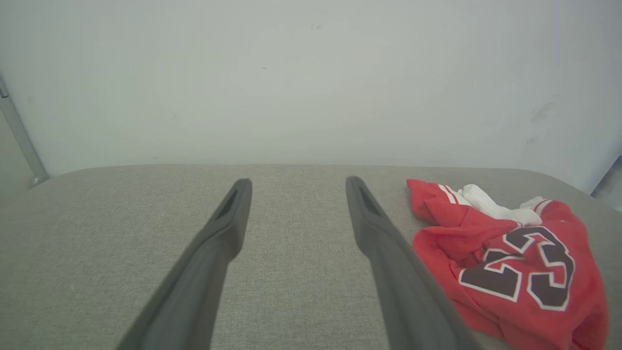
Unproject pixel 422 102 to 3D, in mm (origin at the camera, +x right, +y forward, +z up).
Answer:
(291, 611, 169)

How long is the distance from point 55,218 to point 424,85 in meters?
0.734

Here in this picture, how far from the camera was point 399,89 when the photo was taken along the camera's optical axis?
0.585 meters

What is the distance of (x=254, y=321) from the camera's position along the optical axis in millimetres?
200

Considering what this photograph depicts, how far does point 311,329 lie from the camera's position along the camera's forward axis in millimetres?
198

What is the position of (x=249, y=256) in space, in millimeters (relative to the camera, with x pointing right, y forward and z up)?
(-64, 254, -95)

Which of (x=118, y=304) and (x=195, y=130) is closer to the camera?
(x=118, y=304)

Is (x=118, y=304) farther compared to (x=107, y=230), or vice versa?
(x=107, y=230)

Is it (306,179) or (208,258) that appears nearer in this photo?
(208,258)

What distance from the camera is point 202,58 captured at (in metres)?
0.495

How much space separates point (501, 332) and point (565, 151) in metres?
0.939

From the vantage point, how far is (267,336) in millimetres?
191

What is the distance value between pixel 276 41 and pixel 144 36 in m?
0.262

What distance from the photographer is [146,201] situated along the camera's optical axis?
32.6 centimetres

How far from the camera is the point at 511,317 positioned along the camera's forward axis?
17.2cm

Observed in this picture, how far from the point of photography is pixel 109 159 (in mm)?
566

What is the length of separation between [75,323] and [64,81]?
53.4 centimetres

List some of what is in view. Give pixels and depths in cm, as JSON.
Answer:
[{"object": "garment", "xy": [515, 263], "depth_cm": 19.1}]
